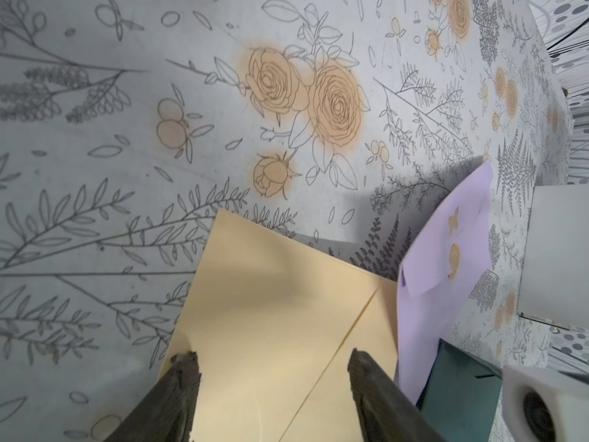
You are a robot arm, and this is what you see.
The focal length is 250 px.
Q1. If the gripper's fingertips can travel only 8 centimeters, is the purple envelope at column 445, row 261 out of reach? (Y/N)
A1. Y.

Q2. If the robot picked up the long cream envelope at column 281, row 309 and set it down at the purple envelope at column 445, row 261, would the object move farther from the camera or closer to the camera?
A2. Farther.

Q3. Which direction, right or left, gets the long cream envelope at column 281, row 309 over to the purple envelope at column 445, row 261?
A3. Right.

